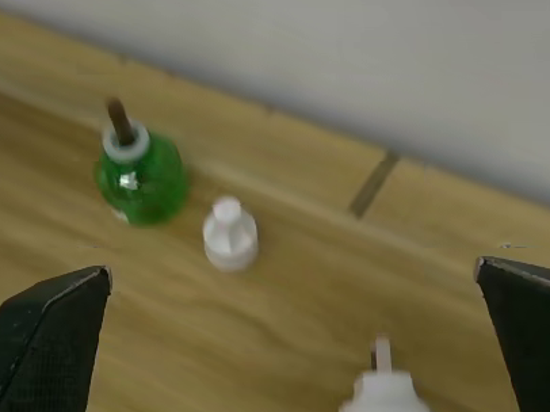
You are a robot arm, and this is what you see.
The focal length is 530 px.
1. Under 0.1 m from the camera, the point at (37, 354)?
yes
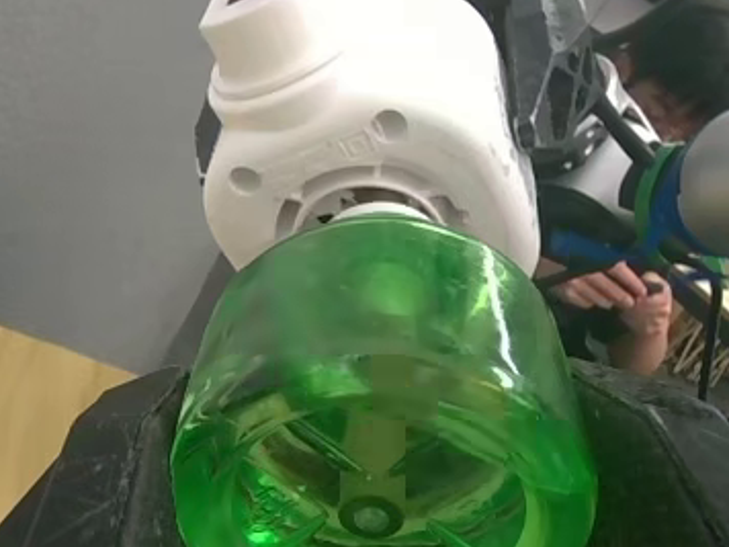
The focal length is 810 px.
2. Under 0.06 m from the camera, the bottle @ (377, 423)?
no
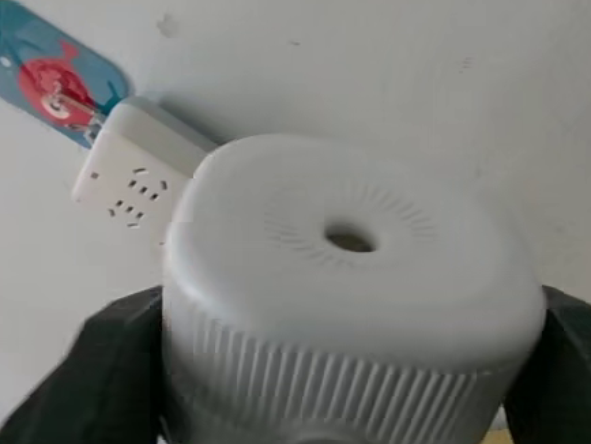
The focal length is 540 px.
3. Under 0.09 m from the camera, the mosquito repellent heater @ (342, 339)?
yes
